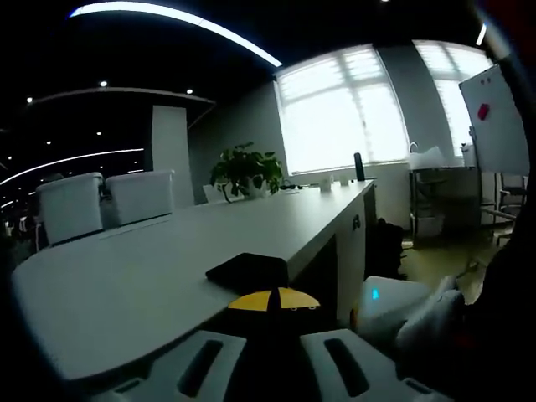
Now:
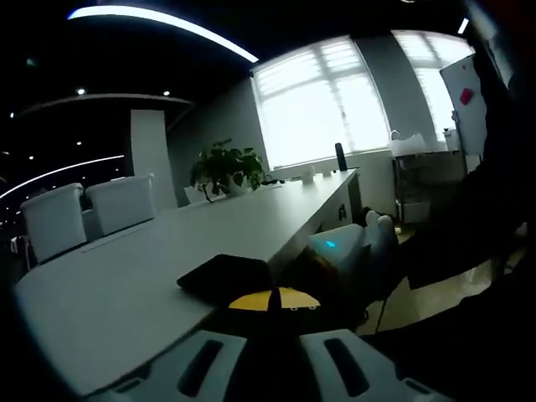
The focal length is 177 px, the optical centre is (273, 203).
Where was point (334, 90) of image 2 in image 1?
[356, 99]
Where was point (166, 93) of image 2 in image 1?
[189, 91]
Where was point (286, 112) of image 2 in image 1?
[307, 118]
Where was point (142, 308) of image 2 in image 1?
[170, 294]
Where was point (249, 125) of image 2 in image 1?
[270, 128]
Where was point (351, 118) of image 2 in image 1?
[371, 128]
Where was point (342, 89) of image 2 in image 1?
[364, 98]
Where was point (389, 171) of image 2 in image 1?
[406, 184]
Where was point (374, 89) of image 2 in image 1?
[395, 99]
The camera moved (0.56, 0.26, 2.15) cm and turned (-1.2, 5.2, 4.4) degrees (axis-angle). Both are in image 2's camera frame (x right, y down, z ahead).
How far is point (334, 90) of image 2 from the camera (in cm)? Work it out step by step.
Same point in image 1: (356, 99)
Lens distortion: too large to triangulate
Depth by eye ≈ 185.8 cm
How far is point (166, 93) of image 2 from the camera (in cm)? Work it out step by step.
Same point in image 1: (189, 91)
Lens distortion: too large to triangulate
Depth by eye ≈ 215.9 cm
